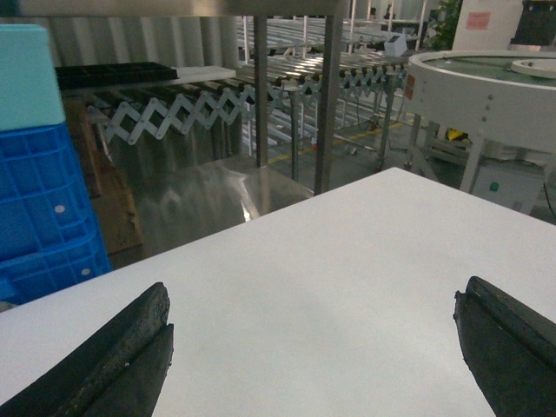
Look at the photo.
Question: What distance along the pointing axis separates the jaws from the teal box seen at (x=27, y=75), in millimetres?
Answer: 338 millimetres more.

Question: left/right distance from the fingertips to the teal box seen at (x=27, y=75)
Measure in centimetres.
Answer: Estimate: 29.2 centimetres left.

